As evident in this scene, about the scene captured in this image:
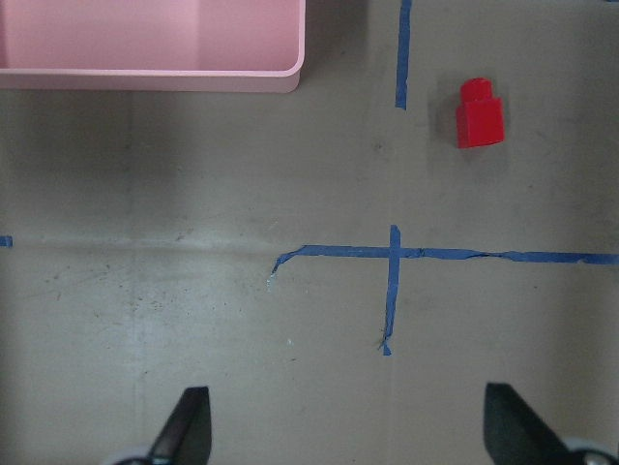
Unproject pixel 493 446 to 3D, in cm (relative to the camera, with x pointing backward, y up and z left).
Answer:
(-13.8, -6.7, -5.5)

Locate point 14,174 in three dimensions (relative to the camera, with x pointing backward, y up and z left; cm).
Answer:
(-43.0, 5.3, 29.1)

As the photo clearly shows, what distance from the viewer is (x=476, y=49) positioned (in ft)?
1.340

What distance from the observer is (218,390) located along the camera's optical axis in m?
0.449

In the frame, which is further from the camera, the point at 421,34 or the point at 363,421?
the point at 363,421

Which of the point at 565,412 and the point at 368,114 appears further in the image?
the point at 565,412

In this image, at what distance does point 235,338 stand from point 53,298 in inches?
7.27

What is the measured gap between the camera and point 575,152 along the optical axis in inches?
16.39

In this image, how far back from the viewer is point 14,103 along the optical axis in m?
0.421

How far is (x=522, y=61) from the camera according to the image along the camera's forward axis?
1.341ft

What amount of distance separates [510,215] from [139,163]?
35.6 centimetres

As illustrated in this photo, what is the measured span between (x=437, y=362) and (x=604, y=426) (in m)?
0.181

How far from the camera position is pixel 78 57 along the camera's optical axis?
16.29 inches

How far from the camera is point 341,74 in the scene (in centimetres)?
41.3

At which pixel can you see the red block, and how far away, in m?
(481,114), 0.385 m

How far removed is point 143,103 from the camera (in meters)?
0.420

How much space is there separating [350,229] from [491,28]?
8.80 inches
